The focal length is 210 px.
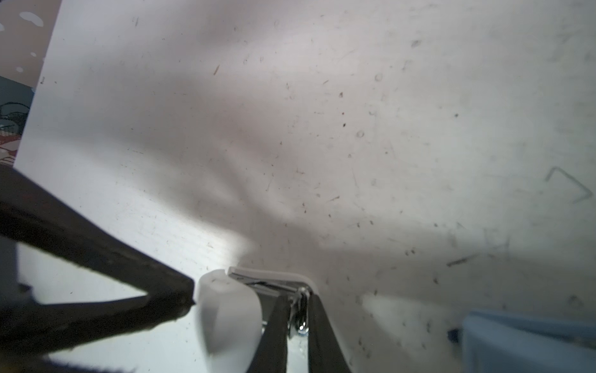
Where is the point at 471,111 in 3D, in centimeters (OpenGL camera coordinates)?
(7.3, 3.0, -9.0)

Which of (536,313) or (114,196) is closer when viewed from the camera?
(536,313)

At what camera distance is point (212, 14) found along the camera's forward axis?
0.175 metres

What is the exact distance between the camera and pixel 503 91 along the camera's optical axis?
0.086 meters

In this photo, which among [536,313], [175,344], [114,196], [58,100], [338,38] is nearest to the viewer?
[536,313]

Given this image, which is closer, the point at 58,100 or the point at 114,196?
the point at 114,196

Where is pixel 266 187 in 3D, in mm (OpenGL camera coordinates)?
(-19, 0, -130)

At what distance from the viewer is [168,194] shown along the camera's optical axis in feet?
0.553

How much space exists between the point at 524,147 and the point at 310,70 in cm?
10.4

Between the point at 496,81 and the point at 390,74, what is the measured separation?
0.042 metres

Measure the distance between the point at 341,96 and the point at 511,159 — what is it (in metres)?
0.076

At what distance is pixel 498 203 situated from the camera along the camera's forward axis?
8.3 centimetres

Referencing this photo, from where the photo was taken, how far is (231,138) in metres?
0.147

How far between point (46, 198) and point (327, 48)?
140mm

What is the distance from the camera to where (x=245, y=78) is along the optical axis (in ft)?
0.489

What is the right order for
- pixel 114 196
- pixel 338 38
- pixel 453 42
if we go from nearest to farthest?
pixel 453 42, pixel 338 38, pixel 114 196

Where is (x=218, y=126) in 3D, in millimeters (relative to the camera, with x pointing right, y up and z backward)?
(-57, 40, -154)

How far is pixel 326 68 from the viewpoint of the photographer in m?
0.122

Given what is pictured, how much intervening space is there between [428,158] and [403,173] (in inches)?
0.45

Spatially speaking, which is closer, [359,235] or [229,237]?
[359,235]

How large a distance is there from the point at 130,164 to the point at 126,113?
54 millimetres

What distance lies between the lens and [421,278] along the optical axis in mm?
92

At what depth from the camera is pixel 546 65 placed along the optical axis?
82 mm
